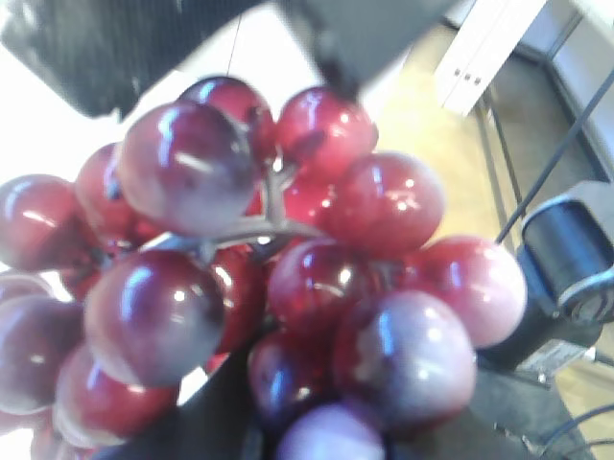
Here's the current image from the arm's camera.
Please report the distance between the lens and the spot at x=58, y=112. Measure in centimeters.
approximately 52.1 cm
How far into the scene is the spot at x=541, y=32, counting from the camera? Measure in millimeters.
approximately 3140 mm
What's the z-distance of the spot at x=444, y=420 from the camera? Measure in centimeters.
approximately 6.9 cm
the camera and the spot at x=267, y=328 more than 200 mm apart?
no
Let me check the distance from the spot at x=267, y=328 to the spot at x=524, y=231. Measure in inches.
approximately 14.7 in
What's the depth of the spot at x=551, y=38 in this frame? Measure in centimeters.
approximately 315.8 cm
